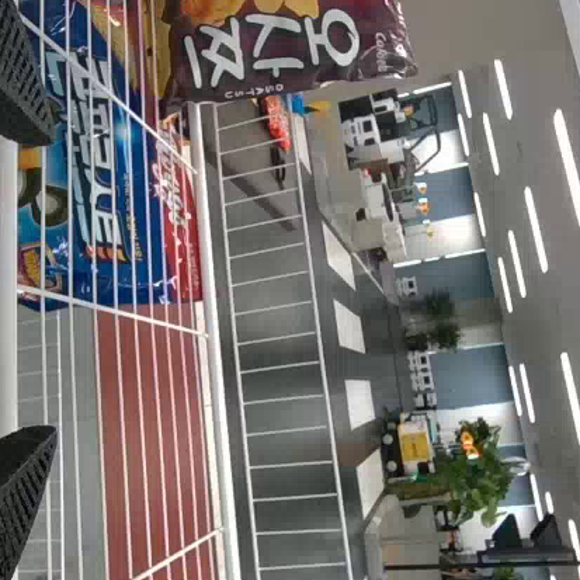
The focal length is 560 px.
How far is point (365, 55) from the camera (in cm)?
48.2
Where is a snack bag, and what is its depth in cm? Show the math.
Pixel: (308, 20)
Edges: (149, 42), (399, 9)
Apparent size = sqrt((399 - 149)^2 + (42 - 9)^2) = 252 px
Physical size: about 22.5 cm
Depth = focal length * physical size / apparent size = 560 * 22.5 / 252 = 50.0 cm
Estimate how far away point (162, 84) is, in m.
0.48
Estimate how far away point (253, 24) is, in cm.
46.2
